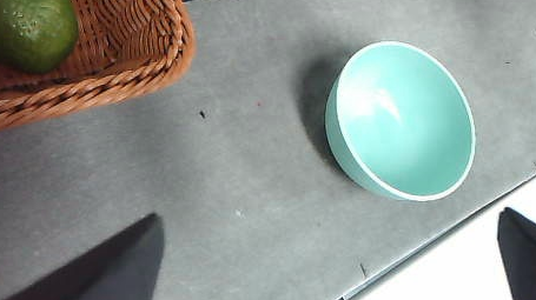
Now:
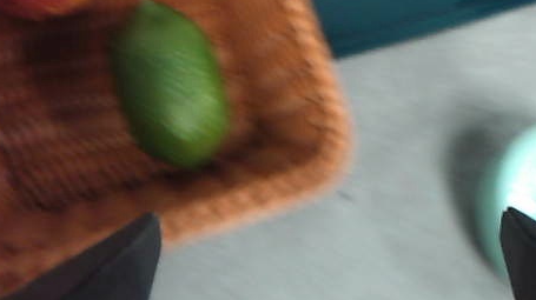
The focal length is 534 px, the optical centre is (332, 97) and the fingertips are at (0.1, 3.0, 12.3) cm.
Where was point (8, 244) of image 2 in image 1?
out of view
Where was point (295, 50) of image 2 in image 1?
out of view
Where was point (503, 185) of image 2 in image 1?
[340, 92]
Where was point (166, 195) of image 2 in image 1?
[15, 95]
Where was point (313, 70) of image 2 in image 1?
out of view
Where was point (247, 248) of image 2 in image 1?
[105, 156]
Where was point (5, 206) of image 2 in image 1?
out of view
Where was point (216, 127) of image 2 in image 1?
[63, 30]
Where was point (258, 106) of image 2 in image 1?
[107, 28]
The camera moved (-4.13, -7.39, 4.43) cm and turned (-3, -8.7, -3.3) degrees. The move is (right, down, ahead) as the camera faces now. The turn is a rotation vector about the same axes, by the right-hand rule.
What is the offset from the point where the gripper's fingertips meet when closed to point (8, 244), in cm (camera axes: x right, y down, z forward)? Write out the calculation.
Same point in image 1: out of view, so can't triangulate
Depth: about 23.0 cm
Right of the camera = (x - centre x) * depth / focal length = (8 - 332) * 23.0 / 534 = -14.0 cm
Down from the camera = (y - centre y) * depth / focal length = (244 - 97) * 23.0 / 534 = 6.3 cm
From the fingertips = (right, down, depth) - fingertips = (-14.0, 6.3, 23.0) - (0.1, 3.0, 12.3) = (-14.1, 3.3, 10.7) cm
Would the fingertips close on that exact spot? no
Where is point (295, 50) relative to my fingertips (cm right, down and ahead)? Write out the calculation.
Same point in image 1: out of view, so can't triangulate
Depth: about 29.1 cm
Right of the camera = (x - centre x) * depth / focal length = (295 - 332) * 29.1 / 534 = -2.0 cm
Down from the camera = (y - centre y) * depth / focal length = (50 - 97) * 29.1 / 534 = -2.6 cm
From the fingertips = (right, down, depth) - fingertips = (-2.0, -2.6, 29.1) - (0.1, 3.0, 12.3) = (-2.1, -5.6, 16.8) cm
Would the fingertips close on that exact spot? no
